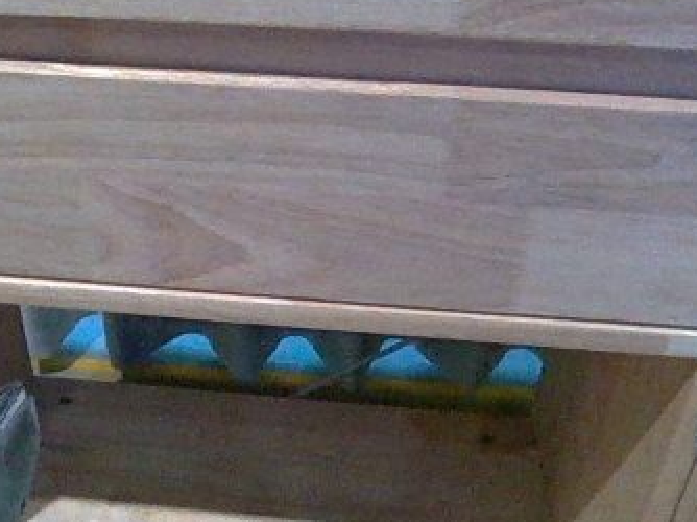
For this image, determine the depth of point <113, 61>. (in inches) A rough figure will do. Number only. 16
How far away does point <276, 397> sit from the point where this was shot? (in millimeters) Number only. 937
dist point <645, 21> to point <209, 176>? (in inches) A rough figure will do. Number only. 9
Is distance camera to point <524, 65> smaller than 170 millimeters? No
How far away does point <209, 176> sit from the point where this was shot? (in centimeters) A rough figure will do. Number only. 44
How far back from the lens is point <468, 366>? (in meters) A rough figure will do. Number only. 0.96
